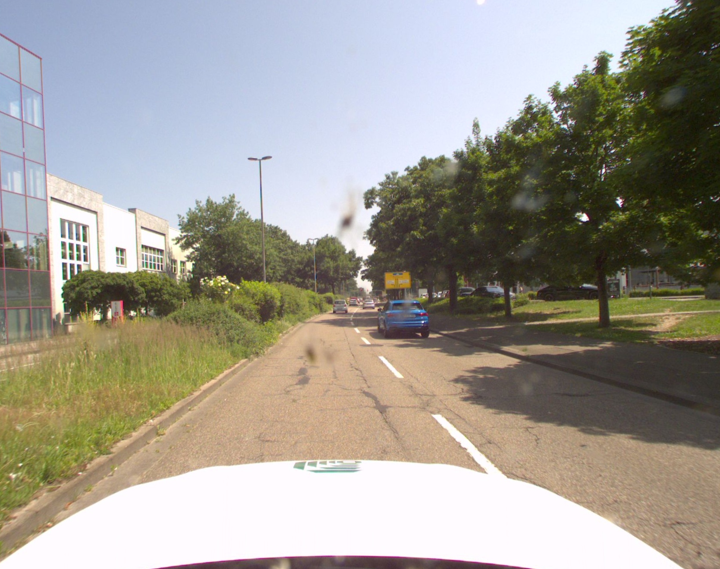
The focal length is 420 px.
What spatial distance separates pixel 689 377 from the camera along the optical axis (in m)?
7.27

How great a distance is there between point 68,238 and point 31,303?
51.9 feet

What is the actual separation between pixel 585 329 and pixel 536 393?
942 cm

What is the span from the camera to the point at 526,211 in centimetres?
1657

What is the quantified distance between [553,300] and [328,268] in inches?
1926

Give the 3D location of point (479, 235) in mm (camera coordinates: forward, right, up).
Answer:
(17802, 4800, 1971)

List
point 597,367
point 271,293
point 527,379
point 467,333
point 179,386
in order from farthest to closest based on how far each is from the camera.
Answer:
point 271,293 > point 467,333 > point 597,367 > point 527,379 > point 179,386

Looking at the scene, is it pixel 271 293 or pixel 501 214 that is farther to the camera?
pixel 271 293

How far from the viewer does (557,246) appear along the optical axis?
15.3m

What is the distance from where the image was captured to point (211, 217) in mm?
52322

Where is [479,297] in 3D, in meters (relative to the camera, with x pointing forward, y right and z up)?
(34.55, 9.33, -1.11)

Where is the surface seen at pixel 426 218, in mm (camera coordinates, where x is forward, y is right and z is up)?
(26179, 3860, 3901)

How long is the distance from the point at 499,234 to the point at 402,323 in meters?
5.51

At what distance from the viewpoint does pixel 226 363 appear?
8734 millimetres

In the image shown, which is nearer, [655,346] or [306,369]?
[306,369]

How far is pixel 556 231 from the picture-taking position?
1541 centimetres

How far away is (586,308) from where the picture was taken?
22.3 meters

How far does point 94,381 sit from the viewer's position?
571 cm

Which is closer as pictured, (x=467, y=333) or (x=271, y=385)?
(x=271, y=385)

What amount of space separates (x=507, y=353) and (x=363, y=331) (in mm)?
9662

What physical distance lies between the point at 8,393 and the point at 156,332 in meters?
3.09

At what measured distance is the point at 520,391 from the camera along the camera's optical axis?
701 cm

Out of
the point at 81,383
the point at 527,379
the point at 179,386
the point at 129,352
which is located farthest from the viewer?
the point at 527,379
